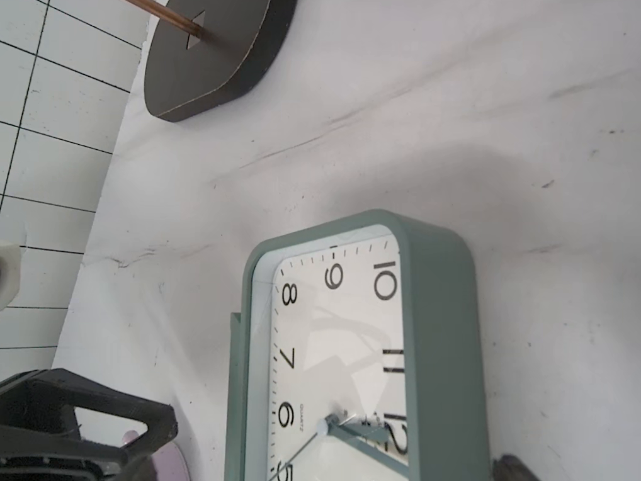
> Distance the end effector must still advance to draw level with the clock at (365, 415)?
4.8 centimetres
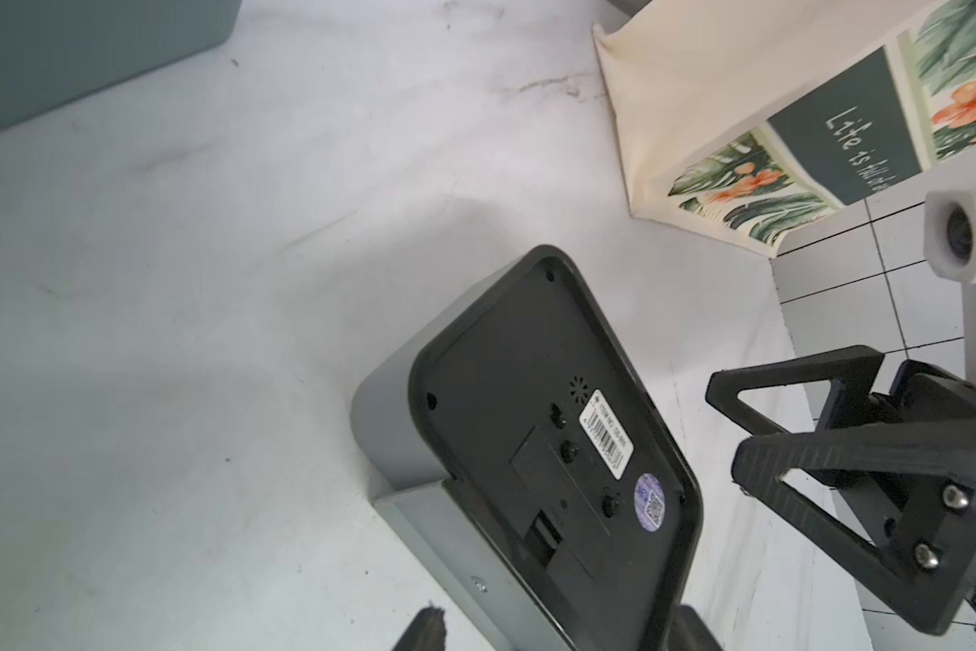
> Distance the end effector must still advance to draw level with the canvas bag at (870, 124)?
26.4 centimetres
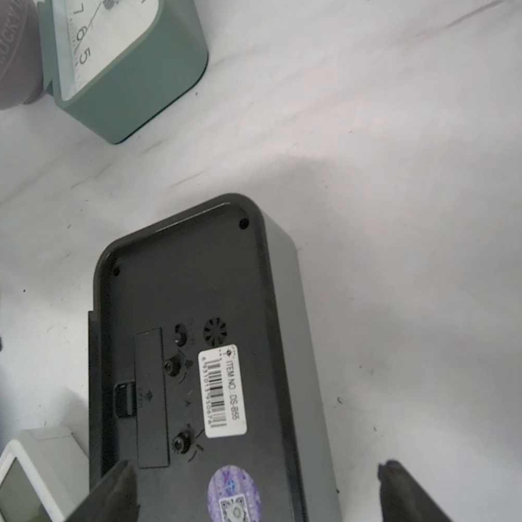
> Distance the end effector must still advance to draw level with the green clock at (122, 48)?
18.6 centimetres
